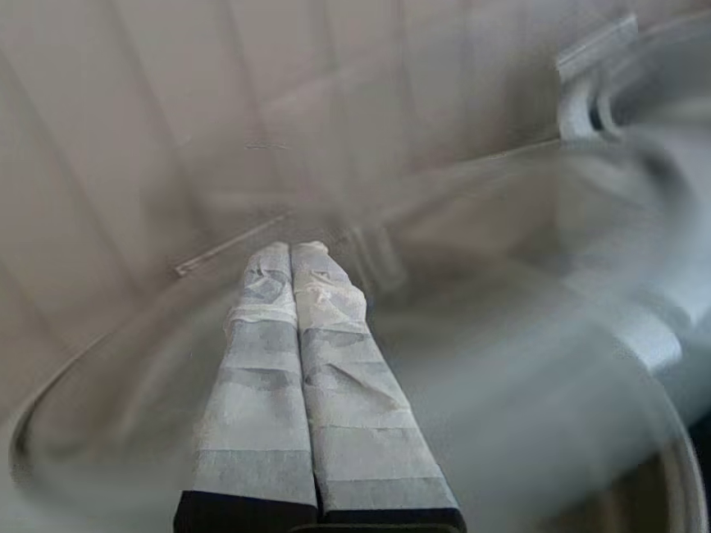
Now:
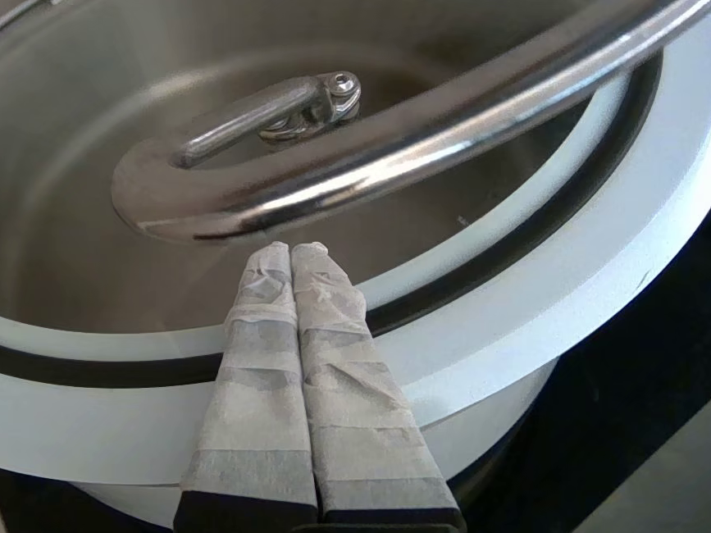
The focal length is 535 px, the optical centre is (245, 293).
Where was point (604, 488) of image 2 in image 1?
out of view
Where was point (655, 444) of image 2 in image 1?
out of view
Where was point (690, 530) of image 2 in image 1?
out of view
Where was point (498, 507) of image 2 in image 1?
out of view
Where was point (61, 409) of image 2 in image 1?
out of view
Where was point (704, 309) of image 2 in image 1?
out of view
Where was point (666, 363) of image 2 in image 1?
out of view
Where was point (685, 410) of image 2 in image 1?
out of view
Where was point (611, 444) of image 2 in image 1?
out of view
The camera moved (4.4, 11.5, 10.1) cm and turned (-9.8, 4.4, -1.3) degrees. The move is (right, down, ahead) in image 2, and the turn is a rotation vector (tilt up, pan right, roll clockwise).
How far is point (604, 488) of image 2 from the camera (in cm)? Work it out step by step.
Same point in image 1: out of view, so can't triangulate
Depth by eye ≈ 21.4 cm
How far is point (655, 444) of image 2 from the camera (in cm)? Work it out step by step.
Same point in image 1: out of view, so can't triangulate
Depth by eye ≈ 21.9 cm
